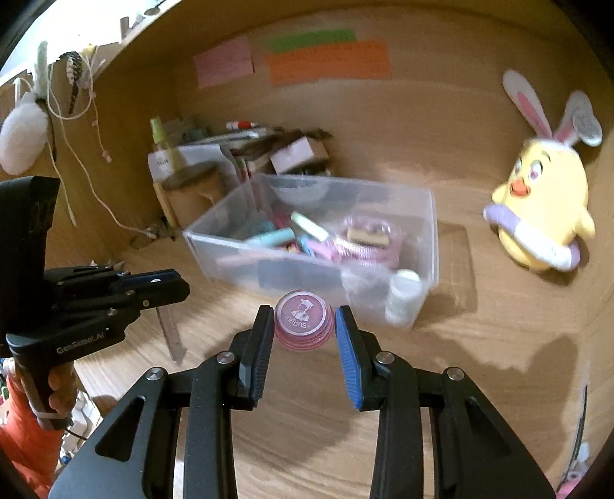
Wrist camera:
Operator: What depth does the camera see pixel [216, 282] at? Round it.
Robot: 11 in from the camera.
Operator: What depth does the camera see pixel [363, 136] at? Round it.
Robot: 14 in from the camera.
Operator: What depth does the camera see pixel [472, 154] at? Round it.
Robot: 11 in from the camera.
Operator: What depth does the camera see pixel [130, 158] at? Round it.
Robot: 14 in from the camera.
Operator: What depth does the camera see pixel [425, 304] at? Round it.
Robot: 9 in from the camera.
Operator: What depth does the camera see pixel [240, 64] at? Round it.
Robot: 13 in from the camera.
